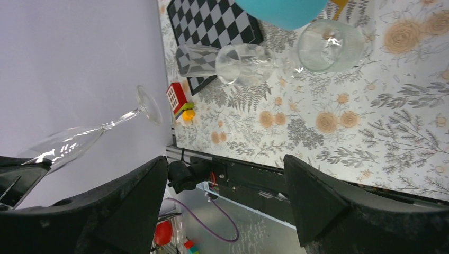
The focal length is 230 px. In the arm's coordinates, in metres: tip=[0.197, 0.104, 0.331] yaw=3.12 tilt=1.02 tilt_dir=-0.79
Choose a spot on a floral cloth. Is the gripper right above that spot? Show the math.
Floral cloth: pixel (357, 119)
Going straight down, the gripper lands at: (386, 107)
Gap right in the picture ≈ -0.039 m
Gap up in the picture ≈ -0.024 m
Picture right, in the arm's axes = (cos(yaw), sin(yaw)) = (cos(3.12), sin(3.12)) = (-1.000, 0.022)
Picture up, in the arm's axes = (-sin(yaw), cos(yaw)) = (-0.022, -1.000)
Move = gap right * picture right + gap up * picture up = -0.039 * (-1.000, 0.022) + (-0.024) * (-0.022, -1.000) = (0.040, 0.023) m
New position = tip + move = (0.197, 0.104) + (0.040, 0.023) = (0.237, 0.127) m
Distance to move = sqrt(0.040^2 + 0.023^2) = 0.046 m
Lined up (within 0.02 m)? 0.046 >= 0.02, so no
